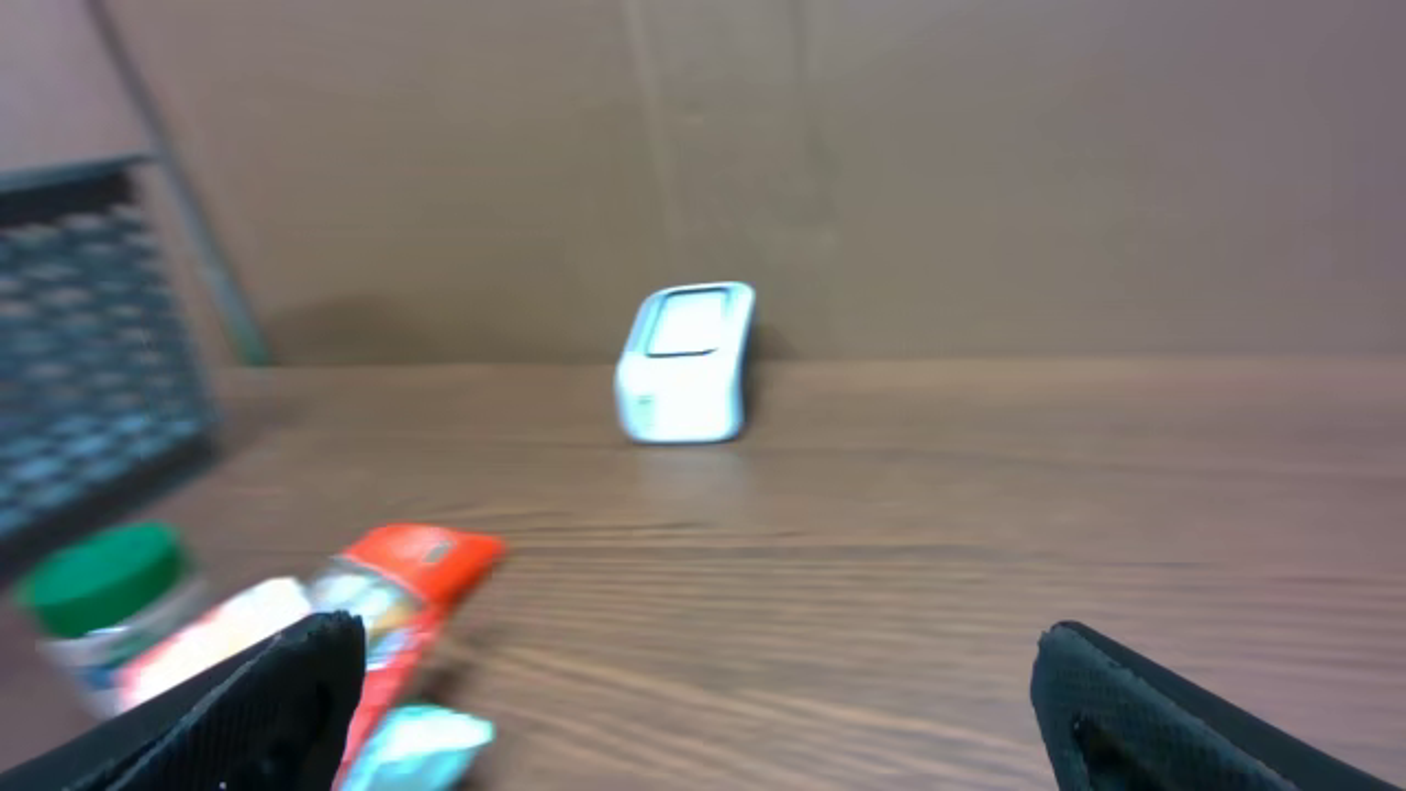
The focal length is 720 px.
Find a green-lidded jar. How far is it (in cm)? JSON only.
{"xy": [110, 594], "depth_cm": 34.8}
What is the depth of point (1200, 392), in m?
0.48
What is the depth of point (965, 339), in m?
0.60
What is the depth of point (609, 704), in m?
0.33
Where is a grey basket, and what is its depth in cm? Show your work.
Position in the image: (104, 403)
Opposite edges: (107, 163), (107, 488)
Size in pixels = 488 - 163 = 325 px
Real size ≈ 26.3 cm
Distance from the camera = focal length * real size / size in pixels = 720 * 26.3 / 325 = 58.3 cm
